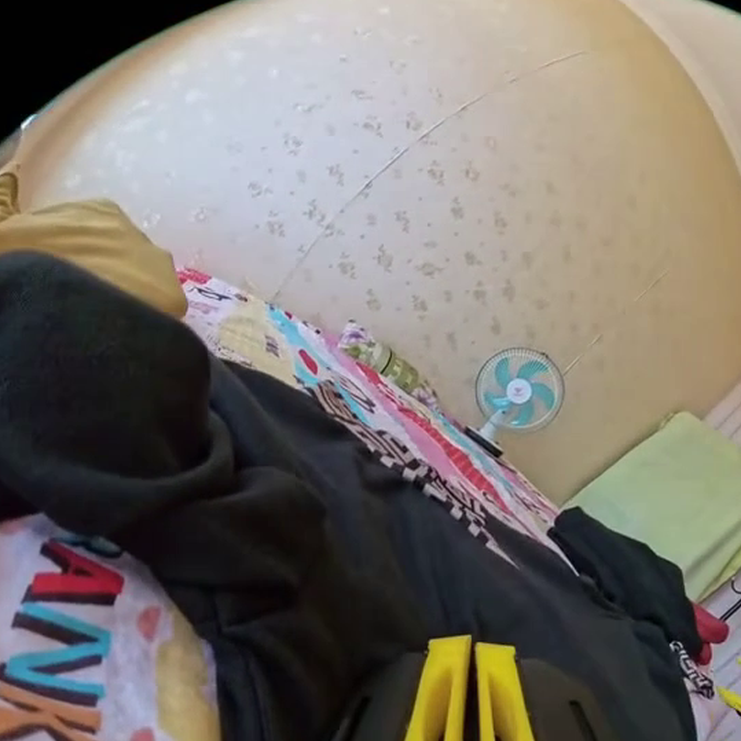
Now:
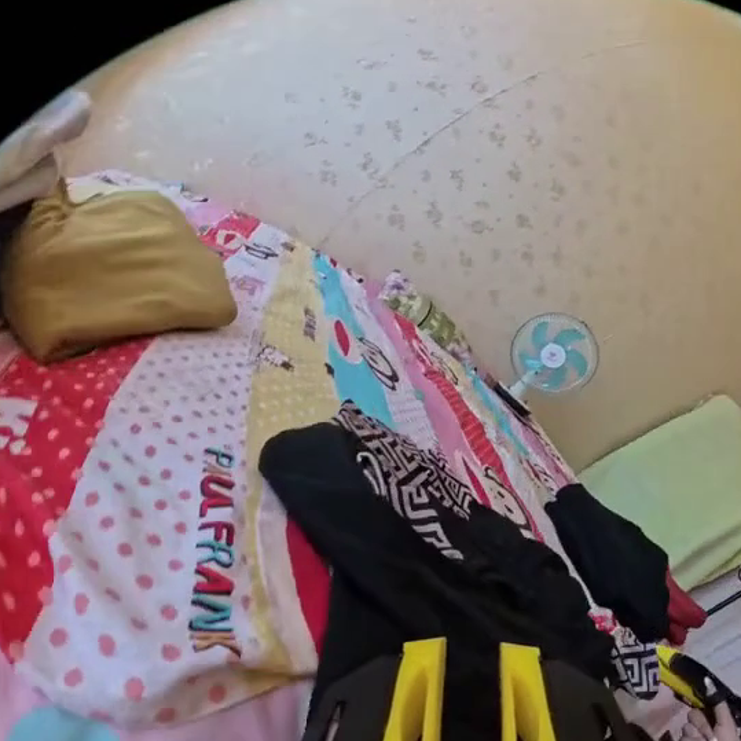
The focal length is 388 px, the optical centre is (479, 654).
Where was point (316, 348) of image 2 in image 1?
[281, 362]
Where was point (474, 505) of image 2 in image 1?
[491, 519]
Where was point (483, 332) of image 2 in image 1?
[445, 376]
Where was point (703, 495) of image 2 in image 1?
[683, 513]
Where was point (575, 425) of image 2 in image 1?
[547, 462]
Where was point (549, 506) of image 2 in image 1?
[551, 533]
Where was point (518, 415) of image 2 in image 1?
[493, 456]
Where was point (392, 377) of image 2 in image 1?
[368, 402]
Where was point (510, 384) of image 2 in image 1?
[479, 426]
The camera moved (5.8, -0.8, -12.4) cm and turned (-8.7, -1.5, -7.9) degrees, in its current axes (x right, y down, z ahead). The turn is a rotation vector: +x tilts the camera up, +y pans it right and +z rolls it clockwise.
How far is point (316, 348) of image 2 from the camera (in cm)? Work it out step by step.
In image 1: (281, 362)
Lens distortion: too large to triangulate
Depth by eye ~ 47.2 cm
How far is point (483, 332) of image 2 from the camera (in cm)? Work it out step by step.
In image 1: (445, 376)
Lens distortion: too large to triangulate
Depth by eye ~ 143.5 cm
